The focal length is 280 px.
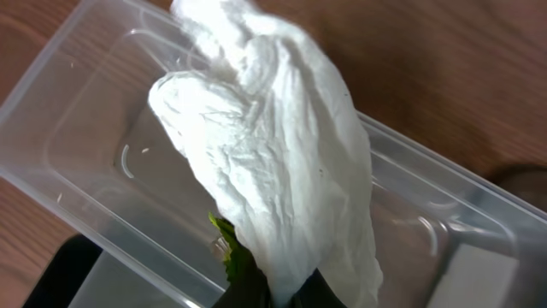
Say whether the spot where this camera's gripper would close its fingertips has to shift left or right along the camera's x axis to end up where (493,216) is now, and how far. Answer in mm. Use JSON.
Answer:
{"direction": "right", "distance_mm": 134}

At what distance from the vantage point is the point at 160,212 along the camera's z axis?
0.799ft

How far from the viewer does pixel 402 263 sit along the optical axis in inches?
8.88

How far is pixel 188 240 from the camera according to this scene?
0.238 metres

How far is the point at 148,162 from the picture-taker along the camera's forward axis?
0.252m

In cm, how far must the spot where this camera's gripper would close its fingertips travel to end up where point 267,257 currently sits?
2.6

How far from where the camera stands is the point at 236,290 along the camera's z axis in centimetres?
6.3

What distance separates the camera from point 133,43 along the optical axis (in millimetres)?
210

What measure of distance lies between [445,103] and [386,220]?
0.119 meters

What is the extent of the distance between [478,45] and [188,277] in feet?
1.102

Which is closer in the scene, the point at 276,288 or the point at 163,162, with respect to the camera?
the point at 276,288

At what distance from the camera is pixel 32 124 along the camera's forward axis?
7.20 inches

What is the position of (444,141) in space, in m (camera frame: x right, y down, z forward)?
(0.150, -0.011, 0.243)

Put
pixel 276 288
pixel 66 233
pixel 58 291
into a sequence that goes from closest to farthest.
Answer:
1. pixel 276 288
2. pixel 58 291
3. pixel 66 233

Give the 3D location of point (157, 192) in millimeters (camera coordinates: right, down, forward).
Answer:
(-105, 33, 247)

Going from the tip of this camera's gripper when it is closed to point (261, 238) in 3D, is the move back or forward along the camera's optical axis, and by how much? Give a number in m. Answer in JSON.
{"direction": "back", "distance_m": 0.023}

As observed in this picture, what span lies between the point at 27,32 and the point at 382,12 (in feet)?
1.195

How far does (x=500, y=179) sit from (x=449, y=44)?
131 mm

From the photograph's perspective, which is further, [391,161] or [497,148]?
[497,148]

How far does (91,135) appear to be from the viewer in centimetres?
23.6

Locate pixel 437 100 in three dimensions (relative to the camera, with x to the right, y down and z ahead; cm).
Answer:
(14.7, -4.9, 25.1)

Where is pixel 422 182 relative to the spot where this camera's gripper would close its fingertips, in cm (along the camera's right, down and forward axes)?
(9.9, -1.5, 8.8)

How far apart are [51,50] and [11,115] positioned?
0.150 feet

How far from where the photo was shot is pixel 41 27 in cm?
28.7

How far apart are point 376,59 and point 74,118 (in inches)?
10.36

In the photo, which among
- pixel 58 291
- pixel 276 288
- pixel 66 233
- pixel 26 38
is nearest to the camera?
pixel 276 288
